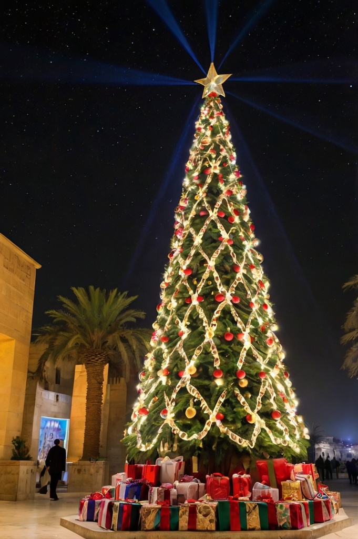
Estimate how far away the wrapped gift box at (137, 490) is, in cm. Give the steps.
Opposite edges: (125, 489), (149, 489)
Physical span ≈ 33.1 cm
Apparent span = 149 − 125 = 24 px
Focal length ≈ 470 px
Depth = focal length × physical span ÷ apparent span = 470 × 33.1 ÷ 24 = 648.2 cm
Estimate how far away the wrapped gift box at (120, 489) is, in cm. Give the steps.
Opposite edges: (121, 480), (119, 500)
Physical span ≈ 27.6 cm
Apparent span = √((121 − 119)² + (500 − 480)²) = 20 px
Depth = focal length × physical span ÷ apparent span = 470 × 27.6 ÷ 20 = 648.6 cm
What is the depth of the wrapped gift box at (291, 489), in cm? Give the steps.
Opposite edges: (281, 490), (301, 490)
Physical span ≈ 27.3 cm
Apparent span = 301 − 281 = 20 px
Depth = focal length × physical span ÷ apparent span = 470 × 27.3 ÷ 20 = 641.5 cm
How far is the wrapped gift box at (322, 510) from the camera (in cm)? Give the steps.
Opposite edges: (320, 499), (320, 523)
Physical span ≈ 32.4 cm
Apparent span = 523 − 499 = 24 px
Depth = focal length × physical span ÷ apparent span = 470 × 32.4 ÷ 24 = 634.5 cm
